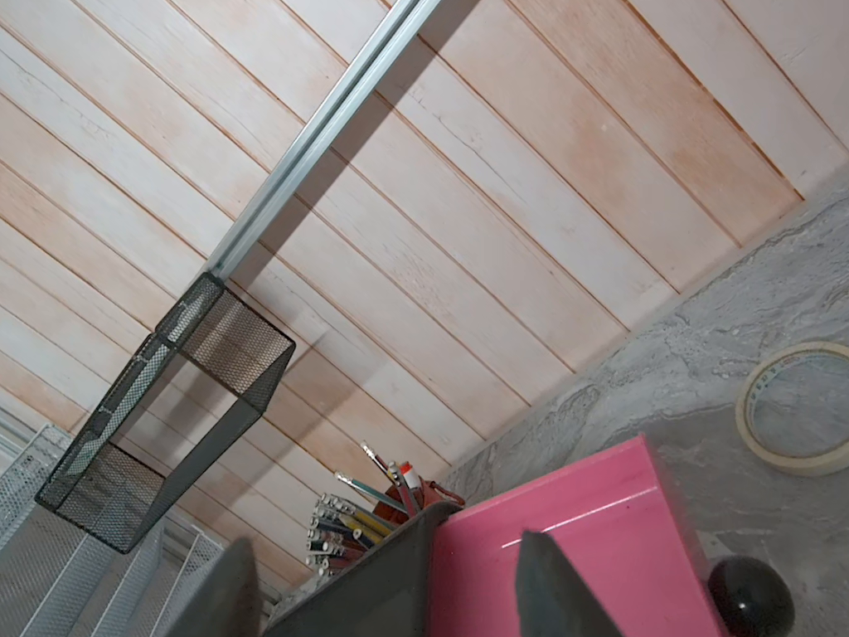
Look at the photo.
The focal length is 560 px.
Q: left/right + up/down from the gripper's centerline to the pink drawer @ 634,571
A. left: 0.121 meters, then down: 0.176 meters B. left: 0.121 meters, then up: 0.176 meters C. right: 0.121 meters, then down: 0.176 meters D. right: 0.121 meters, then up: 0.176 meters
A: C
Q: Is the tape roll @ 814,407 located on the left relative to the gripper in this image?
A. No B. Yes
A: A
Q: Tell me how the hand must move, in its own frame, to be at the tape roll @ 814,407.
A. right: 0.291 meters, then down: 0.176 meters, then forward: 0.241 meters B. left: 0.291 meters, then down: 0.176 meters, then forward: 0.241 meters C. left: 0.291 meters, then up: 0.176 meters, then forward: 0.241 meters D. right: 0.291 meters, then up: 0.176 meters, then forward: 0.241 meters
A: A
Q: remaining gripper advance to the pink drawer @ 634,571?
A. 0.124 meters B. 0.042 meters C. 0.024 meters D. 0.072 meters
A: A
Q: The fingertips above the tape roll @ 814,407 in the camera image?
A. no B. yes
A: A
